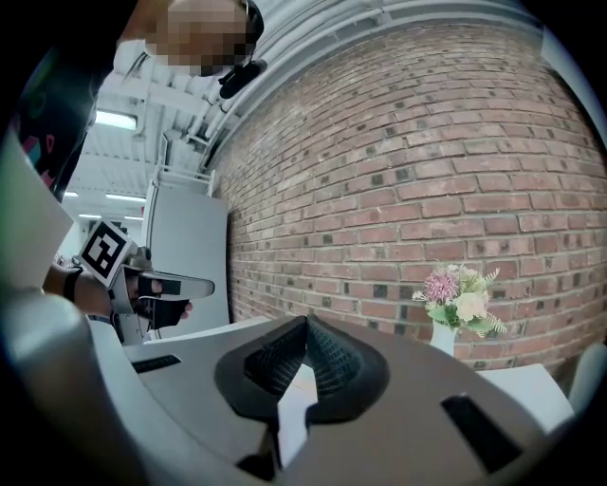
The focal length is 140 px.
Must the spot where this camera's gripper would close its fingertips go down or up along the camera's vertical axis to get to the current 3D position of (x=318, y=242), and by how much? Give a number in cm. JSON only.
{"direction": "up", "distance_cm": 5.9}

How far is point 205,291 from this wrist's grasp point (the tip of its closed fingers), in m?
0.154

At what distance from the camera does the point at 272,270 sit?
74.0cm

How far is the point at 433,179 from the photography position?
1.059 ft

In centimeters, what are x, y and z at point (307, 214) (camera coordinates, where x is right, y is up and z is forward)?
(0.7, 12.5, 61.1)

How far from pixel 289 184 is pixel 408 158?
1.729ft

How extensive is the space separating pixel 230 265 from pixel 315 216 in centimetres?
87.1

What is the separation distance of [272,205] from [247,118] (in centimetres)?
131.0

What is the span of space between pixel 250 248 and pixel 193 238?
0.423m

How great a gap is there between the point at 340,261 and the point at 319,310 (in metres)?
0.223

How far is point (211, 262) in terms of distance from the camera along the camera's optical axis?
92.7 centimetres

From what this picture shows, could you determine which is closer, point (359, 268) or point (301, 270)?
point (359, 268)

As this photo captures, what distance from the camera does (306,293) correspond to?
593mm

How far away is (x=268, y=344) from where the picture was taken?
0.209 ft

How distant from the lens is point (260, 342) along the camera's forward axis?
6.4 centimetres

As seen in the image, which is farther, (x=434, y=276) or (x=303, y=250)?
(x=303, y=250)

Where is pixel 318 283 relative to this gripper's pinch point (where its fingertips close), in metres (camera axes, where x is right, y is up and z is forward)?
(0.055, -0.104, 0.454)

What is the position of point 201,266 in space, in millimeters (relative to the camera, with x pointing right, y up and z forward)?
(-733, -156, 873)

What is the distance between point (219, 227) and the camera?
976 mm

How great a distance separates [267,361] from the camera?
6.2cm

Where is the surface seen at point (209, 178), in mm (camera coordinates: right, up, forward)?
(-1109, 744, 1379)

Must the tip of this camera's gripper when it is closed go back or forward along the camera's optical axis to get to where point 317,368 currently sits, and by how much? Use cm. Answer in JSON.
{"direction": "back", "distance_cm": 2.2}

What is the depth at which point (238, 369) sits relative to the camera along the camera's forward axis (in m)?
0.042

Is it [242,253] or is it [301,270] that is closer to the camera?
[301,270]

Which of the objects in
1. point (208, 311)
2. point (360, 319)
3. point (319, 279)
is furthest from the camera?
point (208, 311)

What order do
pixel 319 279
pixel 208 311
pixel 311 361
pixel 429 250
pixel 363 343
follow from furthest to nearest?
pixel 208 311 → pixel 319 279 → pixel 429 250 → pixel 311 361 → pixel 363 343

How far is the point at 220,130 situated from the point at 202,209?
1.214 metres
